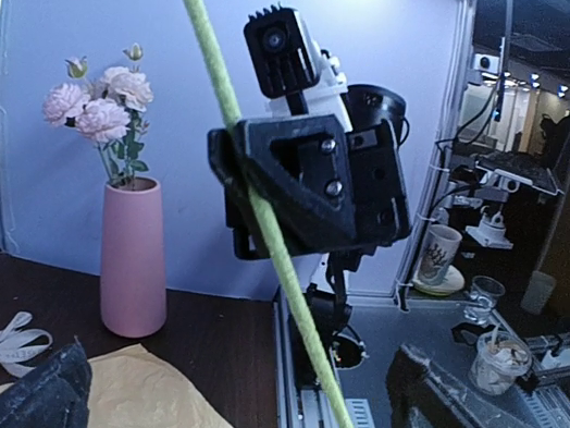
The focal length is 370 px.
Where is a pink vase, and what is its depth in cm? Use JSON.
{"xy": [133, 268], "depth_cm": 55.1}
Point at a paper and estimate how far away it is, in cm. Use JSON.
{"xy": [140, 393], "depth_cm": 45.0}
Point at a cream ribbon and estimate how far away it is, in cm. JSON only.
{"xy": [2, 347], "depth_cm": 47.0}
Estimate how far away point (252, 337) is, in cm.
64.0
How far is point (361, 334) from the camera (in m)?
0.660
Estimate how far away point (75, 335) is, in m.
0.566
